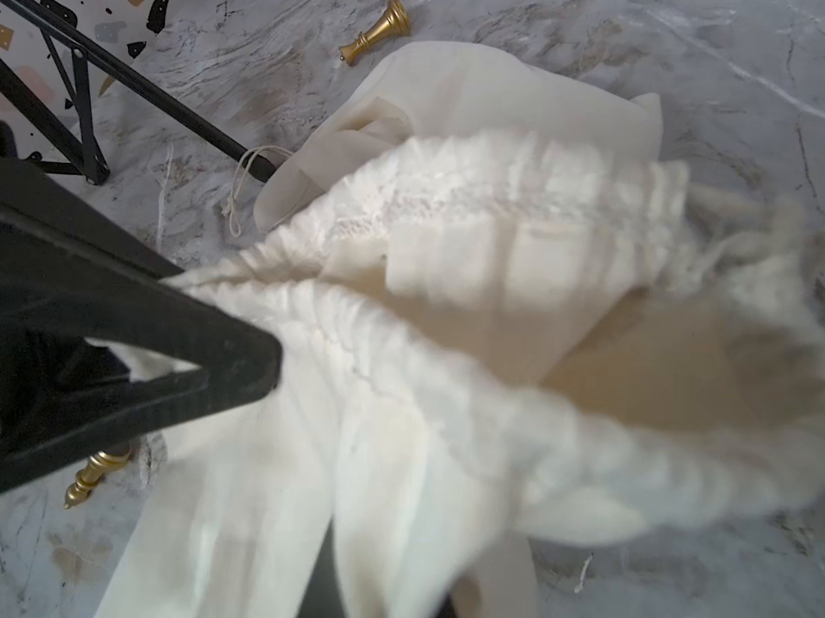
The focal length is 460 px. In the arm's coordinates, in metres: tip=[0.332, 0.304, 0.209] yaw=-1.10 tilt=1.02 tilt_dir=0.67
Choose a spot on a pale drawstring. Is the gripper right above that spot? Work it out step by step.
Pale drawstring: pixel (270, 148)
Where the gripper would land: (483, 536)
Error right in the image: about -0.158 m
Error up in the image: about 0.283 m
Image right, in the arm's axes = (cos(yaw), sin(yaw)) = (cos(-1.10), sin(-1.10)) = (0.454, -0.891)
Image up, in the arm's axes = (-sin(yaw), cos(yaw)) = (0.891, 0.454)
Move = error right * image right + error up * image up = -0.158 * (0.454, -0.891) + 0.283 * (0.891, 0.454) = (0.180, 0.269) m
Target = tip + move = (0.332, 0.304) + (0.180, 0.269) = (0.512, 0.573) m
Distance to move = sqrt(0.180^2 + 0.269^2) = 0.324 m
Lined up (within 0.02 m)? 0.324 >= 0.02, so no
